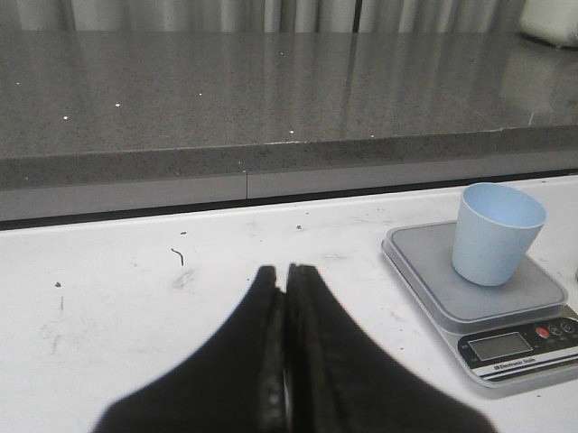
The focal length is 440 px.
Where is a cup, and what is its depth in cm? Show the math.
Location: (504, 243)
Edges: (487, 285), (507, 186)
Size in pixels = sqrt((507 - 487)**2 + (285 - 186)**2) = 101 px
Actual size ~ 10.0 cm
Depth = focal length * actual size / size in pixels = 440 * 10.0 / 101 = 43.6 cm
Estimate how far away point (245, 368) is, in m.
0.071
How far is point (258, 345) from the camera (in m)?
0.080
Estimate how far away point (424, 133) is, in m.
0.615
